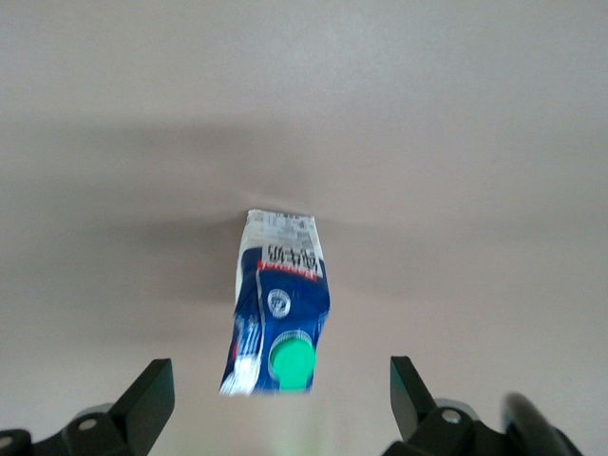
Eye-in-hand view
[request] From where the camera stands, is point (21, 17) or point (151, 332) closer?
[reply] Point (21, 17).
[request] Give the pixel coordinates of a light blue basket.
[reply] No light blue basket in this image.
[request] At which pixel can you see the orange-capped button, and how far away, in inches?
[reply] Not in the image.
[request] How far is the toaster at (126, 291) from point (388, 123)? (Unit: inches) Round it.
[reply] Toaster not found.
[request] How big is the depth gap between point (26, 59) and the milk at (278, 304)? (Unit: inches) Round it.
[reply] 4 inches.
